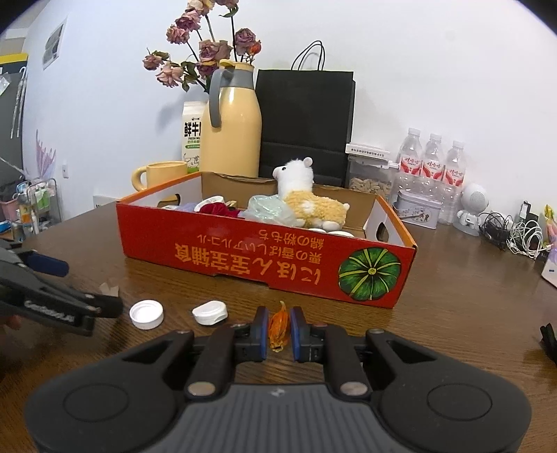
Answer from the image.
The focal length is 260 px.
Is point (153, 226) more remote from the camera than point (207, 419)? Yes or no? Yes
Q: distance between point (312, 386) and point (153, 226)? 25.3 centimeters
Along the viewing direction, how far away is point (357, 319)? 22.9 centimeters
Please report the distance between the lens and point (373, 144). 62.7 centimeters
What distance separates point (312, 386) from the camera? 5.7 centimeters
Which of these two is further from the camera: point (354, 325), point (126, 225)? Point (126, 225)
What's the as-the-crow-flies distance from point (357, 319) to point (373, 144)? 56.3 centimeters
